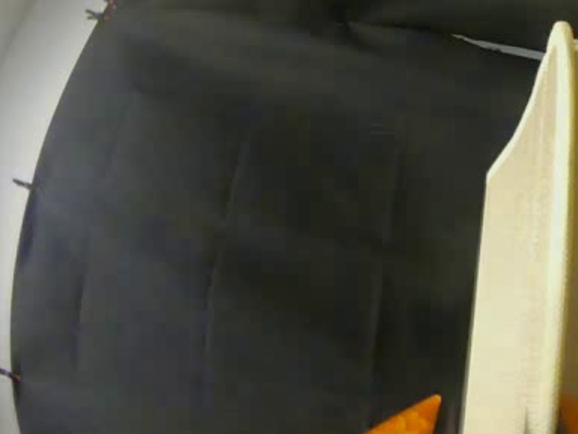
**Question:** What's the 3D distance the surface at (492, 157) to the surface at (294, 201), in inches? Round it. Leave out the unit.
**Answer:** 17

**Question:** Are the camera and the surface at (467, 183) separated by more than 81 inches?
**Answer:** No

**Question:** How far from the camera would you say the surface at (429, 128) is, in inches? Round it. Leave out the unit.
**Answer:** 39

